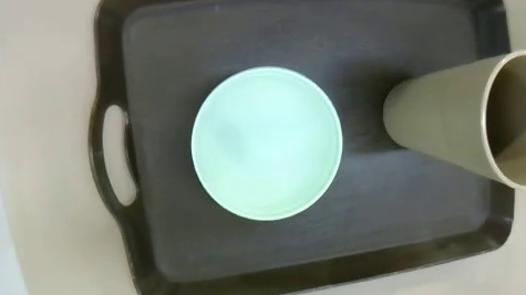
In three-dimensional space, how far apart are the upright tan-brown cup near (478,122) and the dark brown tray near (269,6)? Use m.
About 0.213 metres, straight-line.
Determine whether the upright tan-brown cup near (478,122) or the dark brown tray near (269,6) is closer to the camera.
The upright tan-brown cup is closer.
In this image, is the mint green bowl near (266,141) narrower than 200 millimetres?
yes
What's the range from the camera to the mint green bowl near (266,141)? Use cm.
Estimated at 34.3 centimetres.
